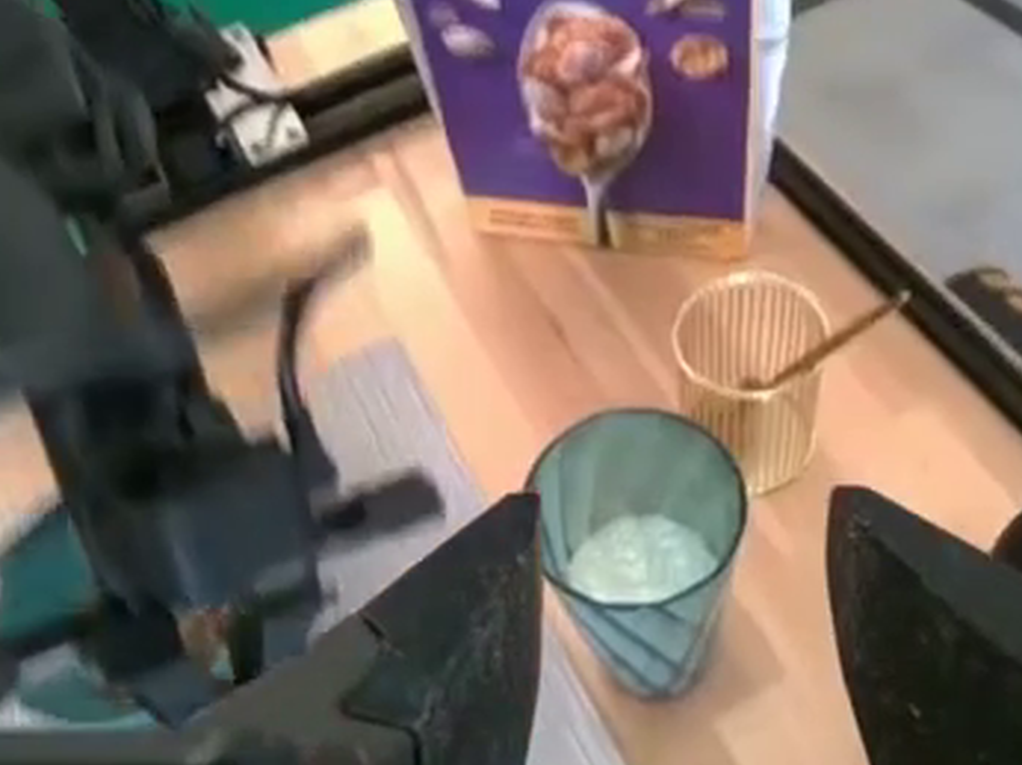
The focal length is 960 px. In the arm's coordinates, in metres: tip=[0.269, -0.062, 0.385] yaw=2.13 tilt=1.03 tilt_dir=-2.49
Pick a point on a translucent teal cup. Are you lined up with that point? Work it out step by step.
Translucent teal cup: at (642, 556)
Going straight down, the gripper lands: below the picture
Offset right in the picture ≈ -0.030 m
Offset up in the picture ≈ 0.163 m
Picture right, in the arm's axes = (cos(yaw), sin(yaw)) = (cos(2.13), sin(2.13)) = (-0.531, 0.848)
Picture up, in the arm's axes = (-sin(yaw), cos(yaw)) = (-0.848, -0.531)
Move = offset right × picture right + offset up × picture up = -0.030 × (-0.531, 0.848) + 0.163 × (-0.848, -0.531) = (-0.122, -0.112) m
Goal = tip + move = (0.269, -0.062) + (-0.122, -0.112) = (0.147, -0.174) m
Distance to move = √((-0.122)² + (-0.112)²) = 0.166 m
Lined up (within 0.02 m)? 0.166 ≥ 0.02, so no
